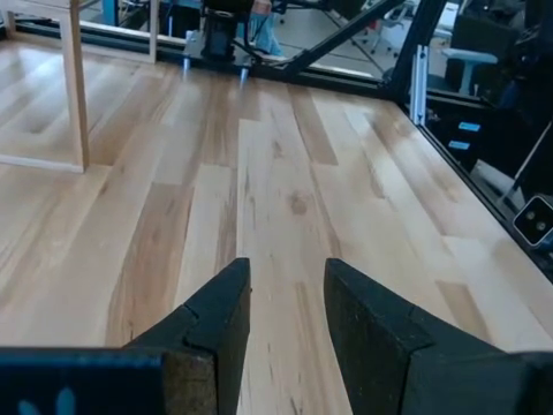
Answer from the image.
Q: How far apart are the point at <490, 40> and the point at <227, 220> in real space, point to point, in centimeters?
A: A straight line from the point at <490, 40> to the point at <227, 220> would be 184.9 cm long.
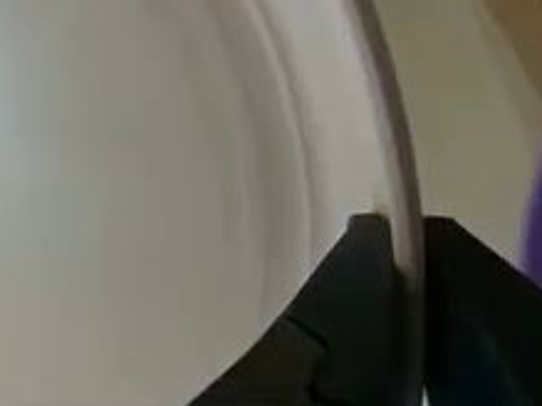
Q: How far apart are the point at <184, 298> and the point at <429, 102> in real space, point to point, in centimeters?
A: A straight line from the point at <184, 298> to the point at <429, 102> would be 15.4 cm long.
